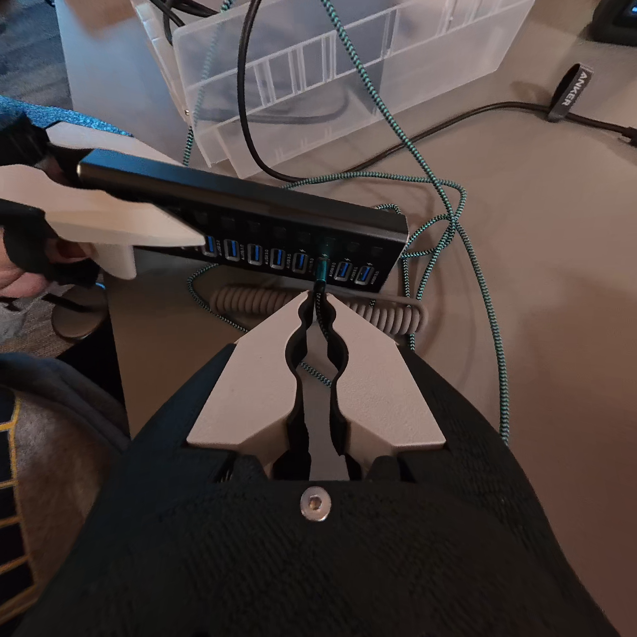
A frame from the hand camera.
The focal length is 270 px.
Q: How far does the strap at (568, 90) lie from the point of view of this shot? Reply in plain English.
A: The strap at (568, 90) is at a depth of 0.21 m.
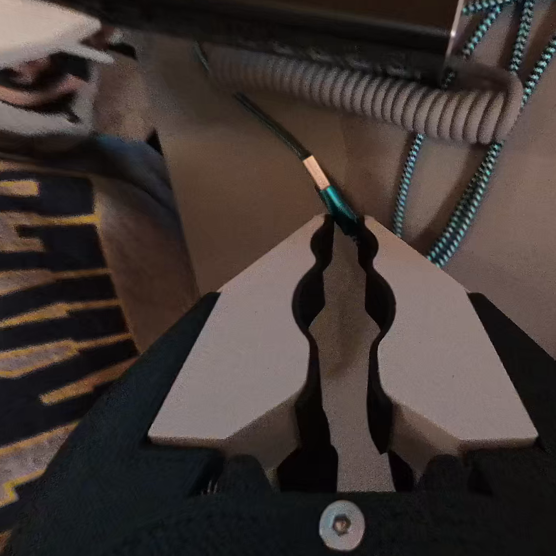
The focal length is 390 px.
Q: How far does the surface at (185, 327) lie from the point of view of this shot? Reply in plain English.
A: The surface at (185, 327) is at a depth of 0.09 m.
